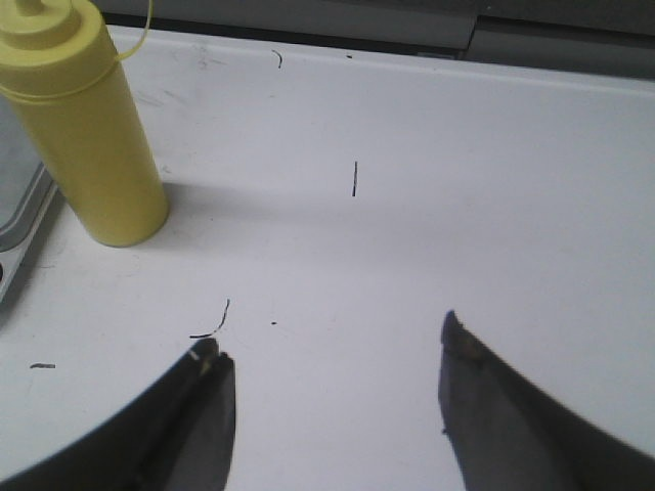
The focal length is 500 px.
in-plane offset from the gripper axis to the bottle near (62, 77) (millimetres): left 132 / up 55
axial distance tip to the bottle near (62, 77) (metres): 0.16
